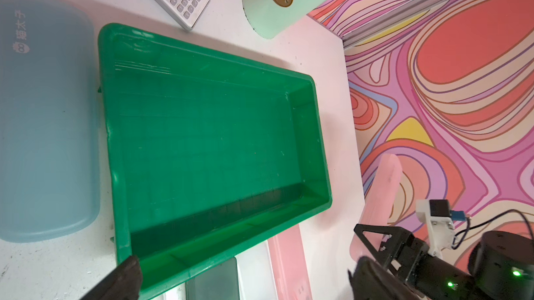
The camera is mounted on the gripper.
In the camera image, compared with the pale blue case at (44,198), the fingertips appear lower.
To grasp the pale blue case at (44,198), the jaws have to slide left.
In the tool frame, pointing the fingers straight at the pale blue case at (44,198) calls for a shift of 18 cm left and 4 cm down.
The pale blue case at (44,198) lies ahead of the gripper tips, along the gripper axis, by 9 cm.
